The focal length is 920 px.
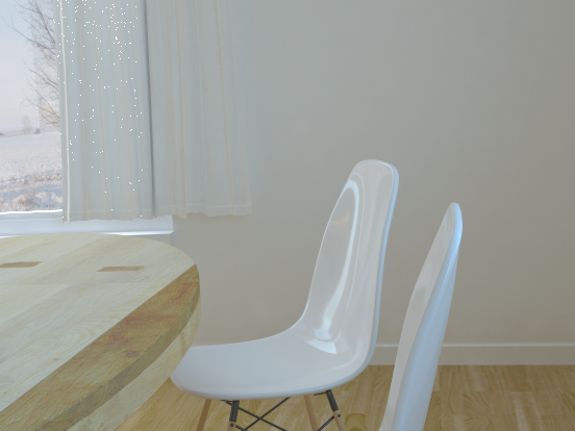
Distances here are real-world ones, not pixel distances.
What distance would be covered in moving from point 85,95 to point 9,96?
464 millimetres

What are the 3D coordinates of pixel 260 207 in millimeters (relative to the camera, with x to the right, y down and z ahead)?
(-105, -31, 3609)

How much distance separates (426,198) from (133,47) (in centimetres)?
125

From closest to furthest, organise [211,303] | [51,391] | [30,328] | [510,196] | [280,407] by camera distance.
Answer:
[51,391], [30,328], [280,407], [510,196], [211,303]

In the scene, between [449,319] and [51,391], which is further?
[449,319]

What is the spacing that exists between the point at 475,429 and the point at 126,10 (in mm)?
1956

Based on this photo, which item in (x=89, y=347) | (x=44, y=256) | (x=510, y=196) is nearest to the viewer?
(x=89, y=347)

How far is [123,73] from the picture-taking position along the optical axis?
3.49 metres

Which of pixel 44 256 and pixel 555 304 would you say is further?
pixel 555 304

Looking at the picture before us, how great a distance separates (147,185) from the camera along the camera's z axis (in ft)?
11.6

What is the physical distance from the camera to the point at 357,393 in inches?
130

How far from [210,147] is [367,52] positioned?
0.69 metres

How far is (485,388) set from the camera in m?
3.28

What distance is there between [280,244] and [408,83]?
2.58 ft

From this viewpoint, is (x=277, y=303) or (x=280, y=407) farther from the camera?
(x=277, y=303)

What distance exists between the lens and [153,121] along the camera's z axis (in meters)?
3.54

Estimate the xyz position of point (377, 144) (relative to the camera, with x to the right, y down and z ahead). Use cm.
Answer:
(34, -27, 351)

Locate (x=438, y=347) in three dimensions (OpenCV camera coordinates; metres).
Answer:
(0.18, 0.16, 1.13)

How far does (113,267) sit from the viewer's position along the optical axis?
190 centimetres

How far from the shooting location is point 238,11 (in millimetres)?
3518

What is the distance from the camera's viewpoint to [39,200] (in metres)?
3.84

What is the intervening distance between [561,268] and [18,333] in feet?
8.31

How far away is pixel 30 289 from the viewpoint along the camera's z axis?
170 cm
